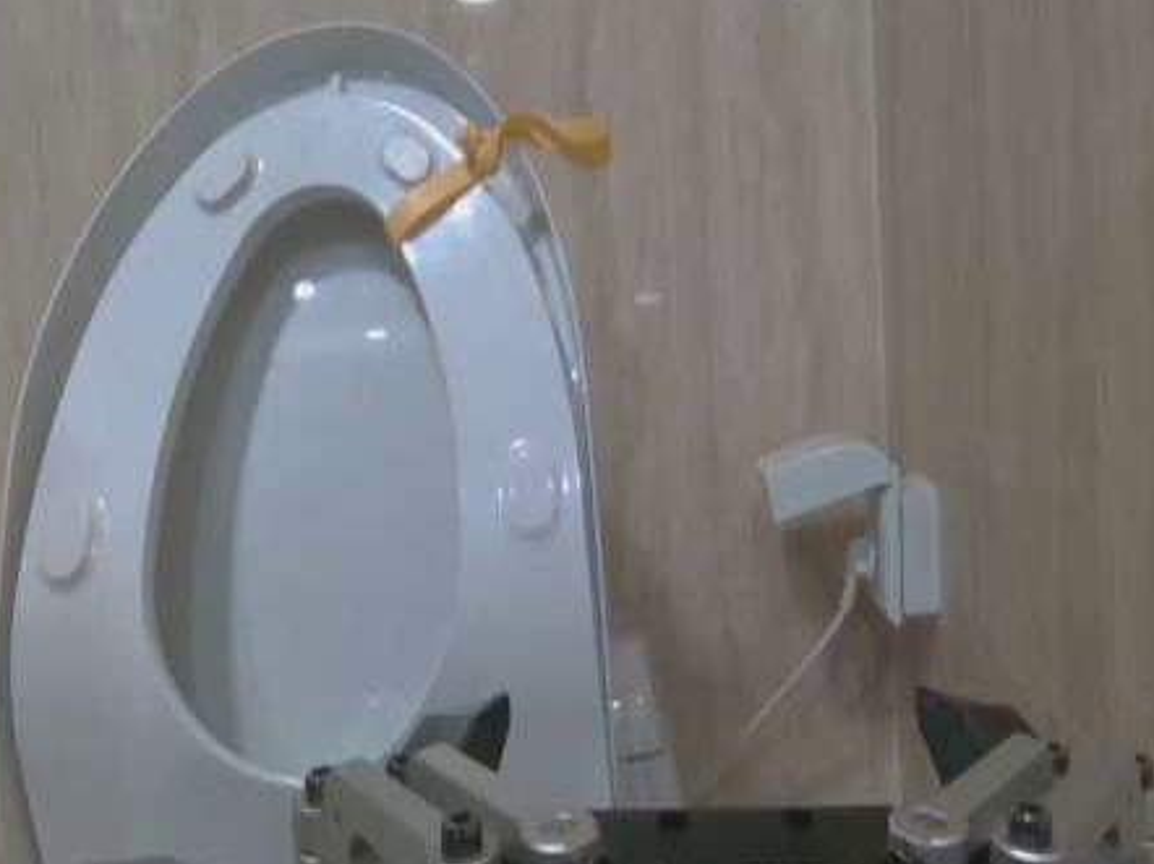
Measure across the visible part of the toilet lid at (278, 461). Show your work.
True span: about 38.0 cm
Edge pixels: (10, 483), (588, 436)
Span in the image = sqrt((588 - 10)^2 + (483 - 436)^2) = 580 px
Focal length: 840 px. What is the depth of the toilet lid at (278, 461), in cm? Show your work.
Depth = focal length * true span / span in the image = 840 * 38.0 / 580 = 55.0 cm
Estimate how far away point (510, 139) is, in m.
0.57
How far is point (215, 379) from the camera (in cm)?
57.4
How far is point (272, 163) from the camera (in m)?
0.59
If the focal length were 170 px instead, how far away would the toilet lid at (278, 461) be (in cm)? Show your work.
Depth = focal length * true span / span in the image = 170 * 38.0 / 580 = 11.1 cm
